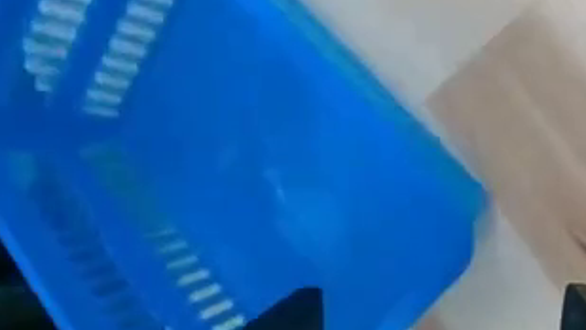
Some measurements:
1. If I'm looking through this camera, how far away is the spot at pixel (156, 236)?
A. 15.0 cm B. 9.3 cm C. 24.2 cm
C
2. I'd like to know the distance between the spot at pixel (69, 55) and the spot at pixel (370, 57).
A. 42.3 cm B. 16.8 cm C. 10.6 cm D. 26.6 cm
C
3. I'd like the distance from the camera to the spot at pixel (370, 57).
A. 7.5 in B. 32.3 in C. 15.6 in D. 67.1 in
A
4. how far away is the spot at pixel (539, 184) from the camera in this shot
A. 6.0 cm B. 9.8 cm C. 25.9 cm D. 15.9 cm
D
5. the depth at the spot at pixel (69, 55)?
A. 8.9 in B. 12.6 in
A
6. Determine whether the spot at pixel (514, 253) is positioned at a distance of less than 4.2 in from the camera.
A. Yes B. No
B
